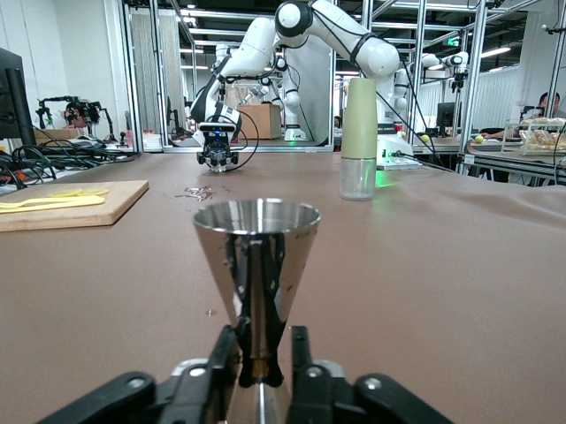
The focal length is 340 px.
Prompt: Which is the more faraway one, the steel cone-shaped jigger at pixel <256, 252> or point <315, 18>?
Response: Point <315, 18> lies farther out.

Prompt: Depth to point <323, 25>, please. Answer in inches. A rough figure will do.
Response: The depth is 41 inches.

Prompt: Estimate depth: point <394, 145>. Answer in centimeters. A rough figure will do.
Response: Roughly 116 centimeters from the viewpoint.

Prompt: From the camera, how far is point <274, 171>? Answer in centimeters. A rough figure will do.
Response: 111 centimeters, roughly.

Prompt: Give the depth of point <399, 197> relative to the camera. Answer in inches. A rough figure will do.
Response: Somewhere near 28 inches.

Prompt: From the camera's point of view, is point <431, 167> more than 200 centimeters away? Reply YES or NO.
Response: NO

